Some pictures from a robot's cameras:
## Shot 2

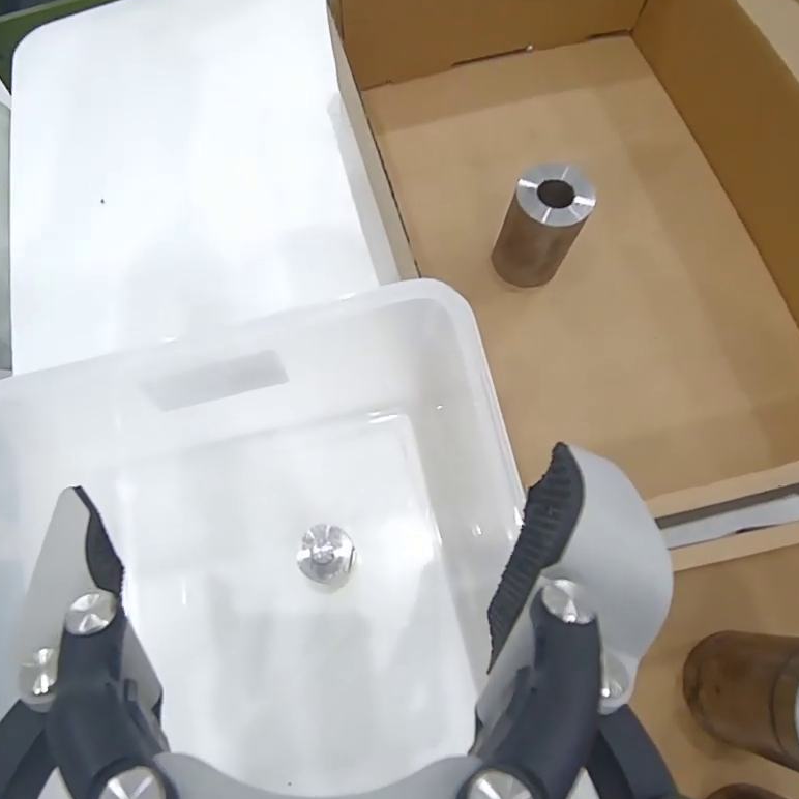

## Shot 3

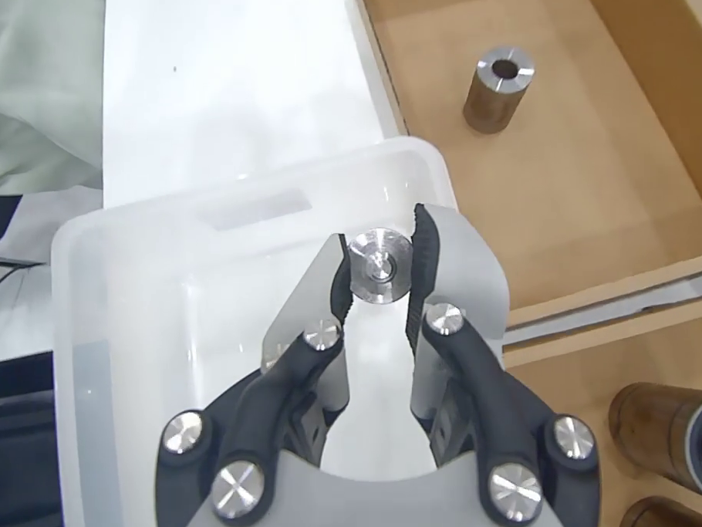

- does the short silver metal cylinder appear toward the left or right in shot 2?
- right
